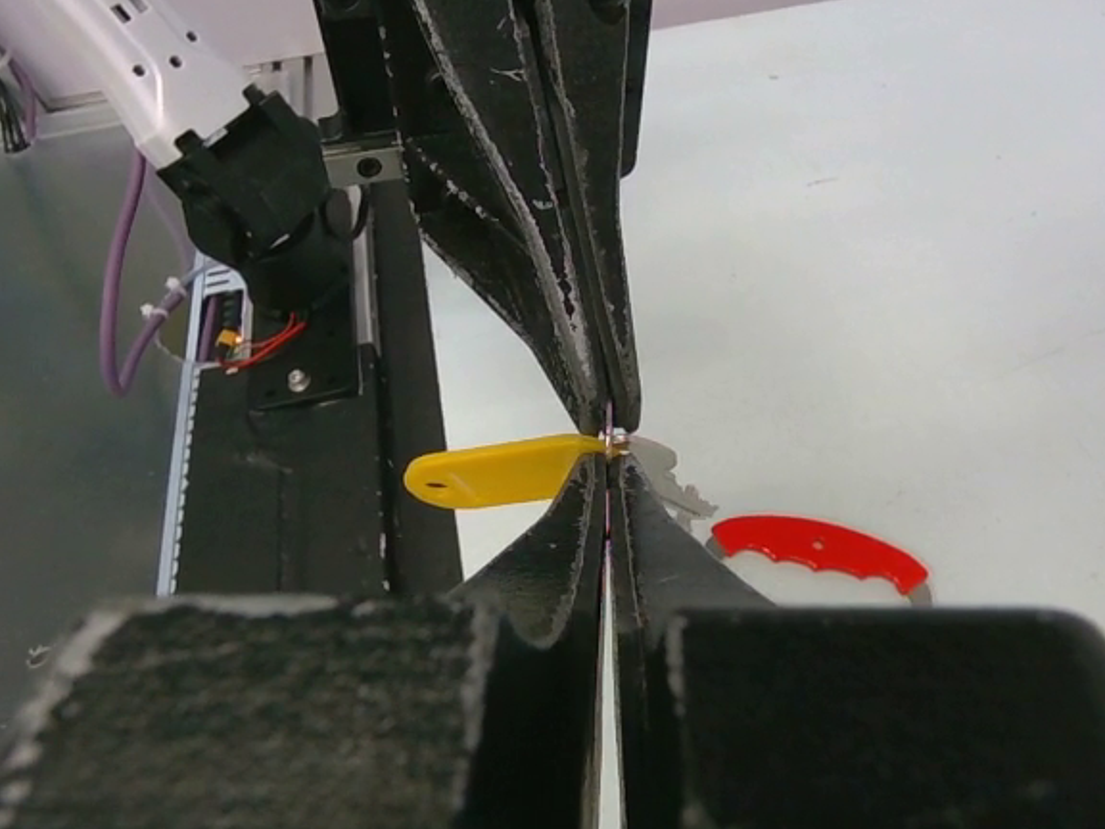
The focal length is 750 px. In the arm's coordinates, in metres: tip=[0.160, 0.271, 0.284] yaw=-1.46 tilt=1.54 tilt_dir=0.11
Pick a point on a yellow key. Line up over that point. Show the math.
Yellow key: at (518, 471)
Going straight down, the gripper lands at: (633, 753)
Offset right in the image ~ -0.020 m
Offset up in the image ~ 0.004 m
Image right, in the arm's axes = (cos(yaw), sin(yaw)) = (cos(-1.46), sin(-1.46)) = (0.111, -0.994)
Image up, in the arm's axes = (-sin(yaw), cos(yaw)) = (0.994, 0.111)
Move = offset right * image right + offset up * image up = -0.020 * (0.111, -0.994) + 0.004 * (0.994, 0.111) = (0.002, 0.020) m
New position = tip + move = (0.160, 0.271) + (0.002, 0.020) = (0.162, 0.291) m
Distance to move = sqrt(0.002**2 + 0.020**2) = 0.02010 m
Lined up before moving (within 0.02 m)? 0.02010 >= 0.02, so no
